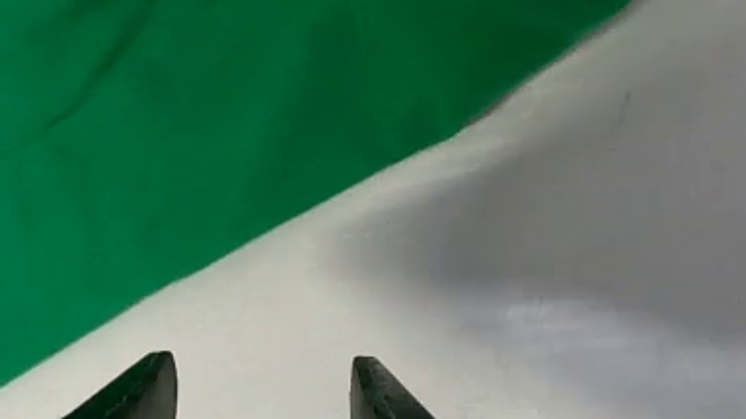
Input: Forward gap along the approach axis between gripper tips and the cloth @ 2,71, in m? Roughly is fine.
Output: about 0.08 meters
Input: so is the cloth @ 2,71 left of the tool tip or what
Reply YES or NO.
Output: YES
